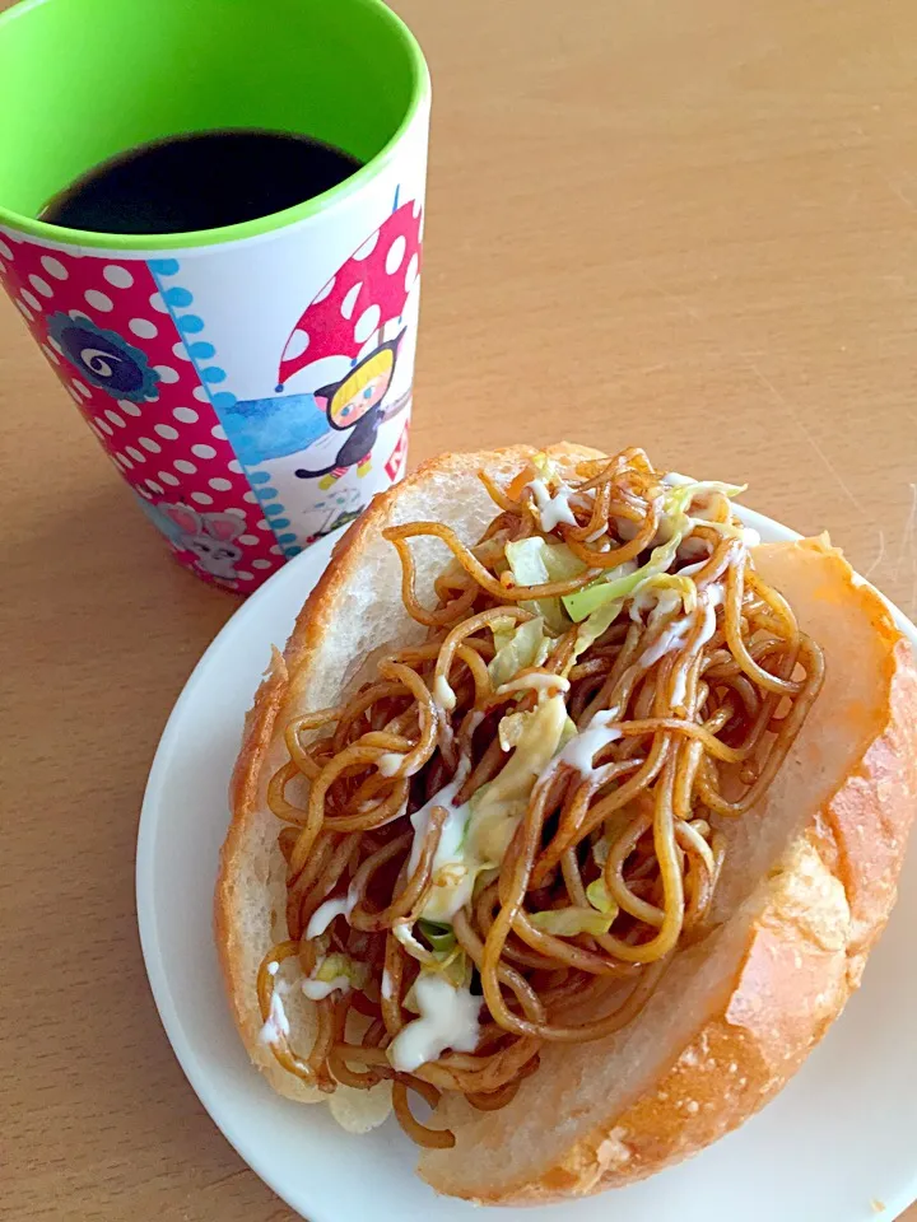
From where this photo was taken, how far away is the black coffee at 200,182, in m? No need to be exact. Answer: 0.34
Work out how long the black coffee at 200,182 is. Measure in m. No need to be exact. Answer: 0.07
